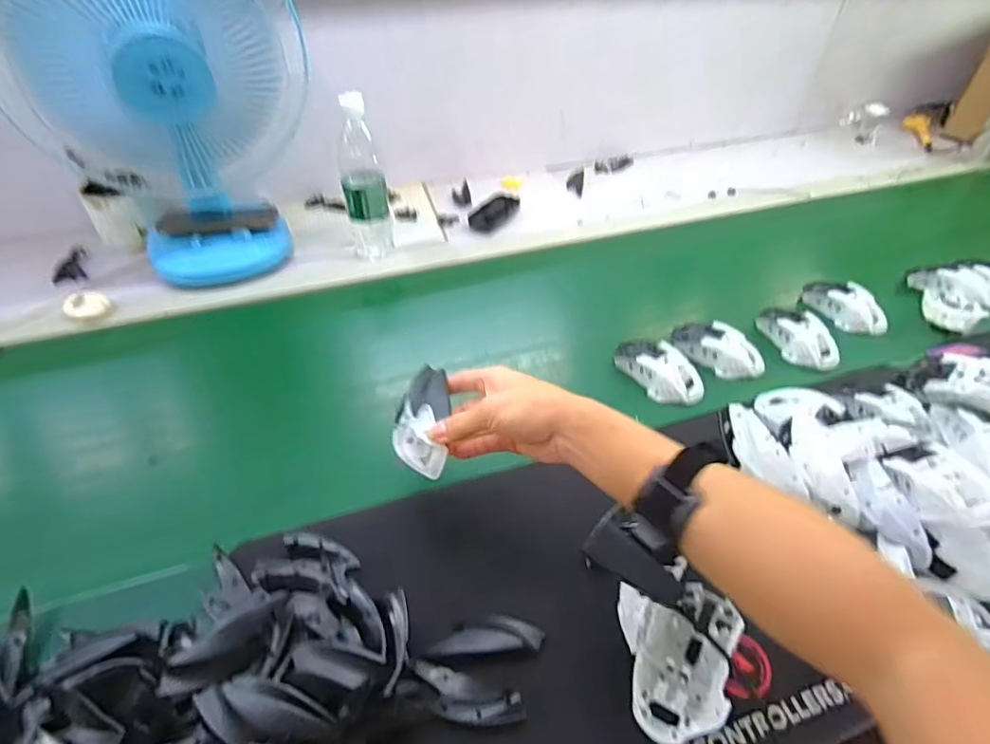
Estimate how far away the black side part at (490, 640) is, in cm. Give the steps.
Edges: (423, 652), (544, 642)
Physical span ≈ 9.8 cm
Apparent span = √((544 - 423)² + (652 - 642)²) = 121 px
Focal length ≈ 550 px
Depth = focal length × physical span / apparent span = 550 × 9.8 / 121 = 44.5 cm
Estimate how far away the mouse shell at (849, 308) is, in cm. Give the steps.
Edges: (813, 282), (883, 334)
Physical span ≈ 12.2 cm
Apparent span = √((883 - 813)² + (334 - 282)²) = 87 px
Depth = focal length × physical span / apparent span = 550 × 12.2 / 87 = 77.1 cm
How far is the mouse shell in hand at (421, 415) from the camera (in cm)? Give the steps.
Edges: (426, 364), (417, 473)
Physical span ≈ 9.5 cm
Apparent span = √((426 - 417)² + (473 - 364)²) = 109 px
Depth = focal length × physical span / apparent span = 550 × 9.5 / 109 = 47.9 cm
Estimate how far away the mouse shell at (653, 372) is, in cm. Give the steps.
Edges: (626, 340), (696, 404)
Physical span ≈ 11.5 cm
Apparent span = √((696 - 626)² + (404 - 340)²) = 95 px
Depth = focal length × physical span / apparent span = 550 × 11.5 / 95 = 66.6 cm
